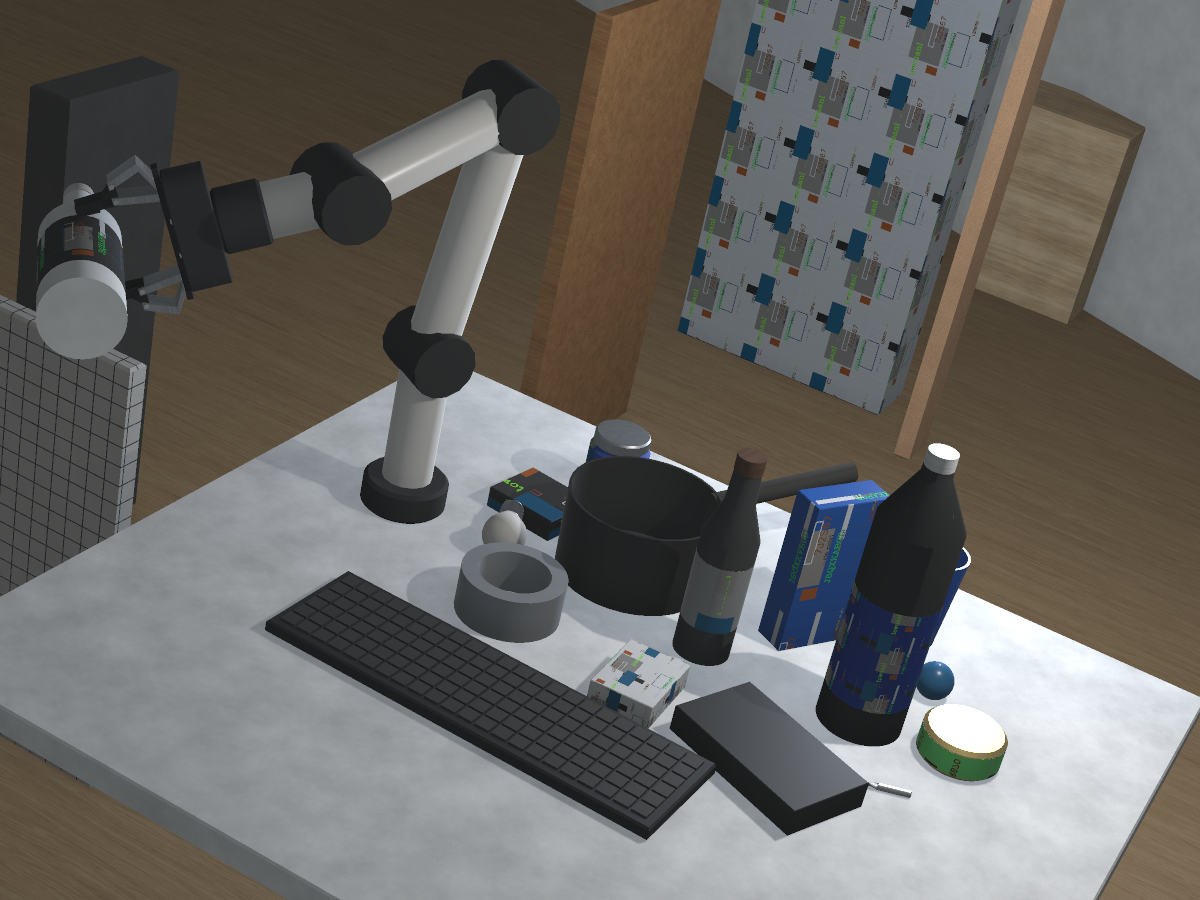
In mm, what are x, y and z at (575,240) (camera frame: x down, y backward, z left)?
(-384, -3700, 45)

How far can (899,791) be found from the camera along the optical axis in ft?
6.290

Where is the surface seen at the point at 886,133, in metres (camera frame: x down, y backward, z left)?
(-0.669, -4.272, -0.606)

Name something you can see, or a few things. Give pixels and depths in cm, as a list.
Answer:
- pot (652, 512): 223.0 cm

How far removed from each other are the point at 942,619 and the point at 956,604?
0.115m

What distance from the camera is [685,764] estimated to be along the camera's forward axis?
1.872 m

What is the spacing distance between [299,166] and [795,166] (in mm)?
2642

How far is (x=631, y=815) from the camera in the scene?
5.884ft

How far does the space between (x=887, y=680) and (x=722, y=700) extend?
160mm

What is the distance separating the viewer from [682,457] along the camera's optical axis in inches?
163.74

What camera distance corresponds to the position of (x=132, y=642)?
1893 millimetres

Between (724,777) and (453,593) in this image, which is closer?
(724,777)

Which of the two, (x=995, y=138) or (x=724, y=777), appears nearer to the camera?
(x=724, y=777)

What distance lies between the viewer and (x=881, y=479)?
424.9cm

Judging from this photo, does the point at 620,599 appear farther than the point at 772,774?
Yes

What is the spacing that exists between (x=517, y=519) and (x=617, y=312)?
1916mm

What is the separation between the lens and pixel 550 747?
1.851 m

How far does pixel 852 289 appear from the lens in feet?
14.549
